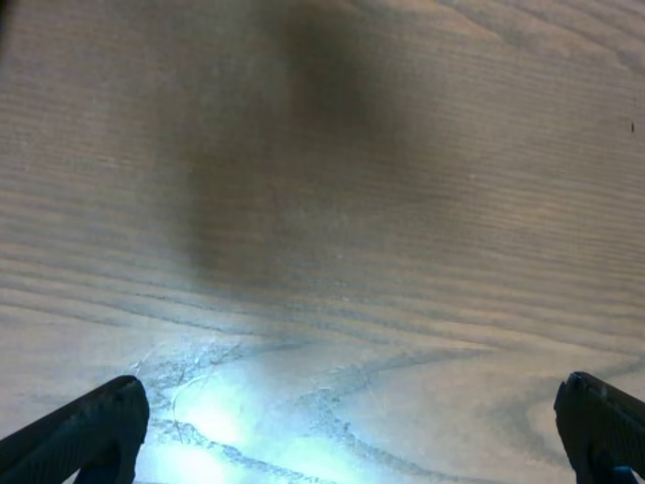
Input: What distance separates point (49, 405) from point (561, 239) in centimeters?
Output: around 28.4 cm
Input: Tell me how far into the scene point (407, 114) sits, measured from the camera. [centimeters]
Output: around 24.1 cm
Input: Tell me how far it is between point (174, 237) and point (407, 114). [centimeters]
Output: around 14.0 cm
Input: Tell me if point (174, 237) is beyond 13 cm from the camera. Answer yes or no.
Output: yes
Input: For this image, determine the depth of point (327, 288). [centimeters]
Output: around 23.1 cm
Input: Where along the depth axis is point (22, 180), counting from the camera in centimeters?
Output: around 21.4 cm
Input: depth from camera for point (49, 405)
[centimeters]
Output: around 21.2 cm
